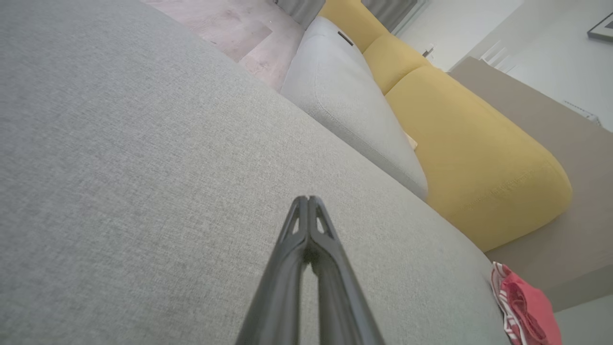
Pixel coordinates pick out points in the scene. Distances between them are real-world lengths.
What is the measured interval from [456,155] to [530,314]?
0.628 meters

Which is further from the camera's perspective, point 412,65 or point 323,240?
point 412,65

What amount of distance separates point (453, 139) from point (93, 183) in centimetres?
108.2

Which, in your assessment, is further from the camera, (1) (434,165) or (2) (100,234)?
(1) (434,165)

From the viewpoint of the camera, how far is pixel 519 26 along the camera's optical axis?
1.477 metres

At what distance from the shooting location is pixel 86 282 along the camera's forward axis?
0.367ft

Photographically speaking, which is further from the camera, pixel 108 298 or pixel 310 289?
pixel 310 289

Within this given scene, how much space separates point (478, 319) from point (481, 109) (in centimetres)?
90.4

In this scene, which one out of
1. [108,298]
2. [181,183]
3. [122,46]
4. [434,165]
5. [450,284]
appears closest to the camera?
[108,298]

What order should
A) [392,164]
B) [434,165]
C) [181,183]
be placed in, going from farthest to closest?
[434,165] → [392,164] → [181,183]

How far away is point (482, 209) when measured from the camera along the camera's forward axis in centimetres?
74.2

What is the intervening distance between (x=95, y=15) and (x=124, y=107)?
0.505 feet

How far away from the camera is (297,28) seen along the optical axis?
9.563 feet

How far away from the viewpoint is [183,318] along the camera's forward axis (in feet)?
0.422

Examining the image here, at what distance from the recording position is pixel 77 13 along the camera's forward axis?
22.0 centimetres

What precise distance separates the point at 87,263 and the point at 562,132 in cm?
139.3

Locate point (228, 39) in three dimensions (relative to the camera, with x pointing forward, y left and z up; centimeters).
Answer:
(136.2, 45.8, 84.7)

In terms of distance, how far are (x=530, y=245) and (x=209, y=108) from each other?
43.05 inches

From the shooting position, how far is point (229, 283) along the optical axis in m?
0.154

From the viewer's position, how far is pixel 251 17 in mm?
1963

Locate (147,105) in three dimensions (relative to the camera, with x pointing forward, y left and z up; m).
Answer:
(0.196, 0.136, 0.066)

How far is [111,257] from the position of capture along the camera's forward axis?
0.404ft

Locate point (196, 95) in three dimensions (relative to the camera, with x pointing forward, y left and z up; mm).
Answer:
(244, 116, 92)
